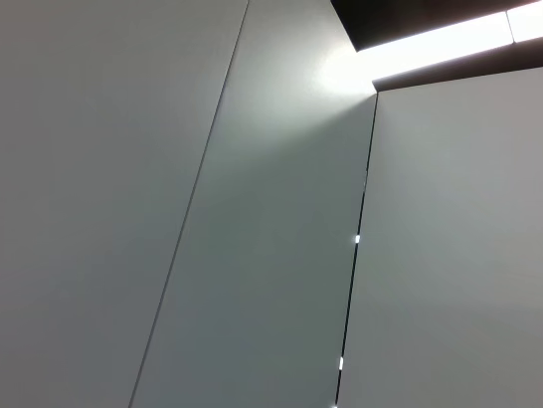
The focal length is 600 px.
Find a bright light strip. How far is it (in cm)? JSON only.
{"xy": [488, 32], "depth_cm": 272.6}
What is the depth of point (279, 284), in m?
0.774
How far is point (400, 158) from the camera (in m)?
1.081
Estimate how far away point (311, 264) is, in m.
0.864
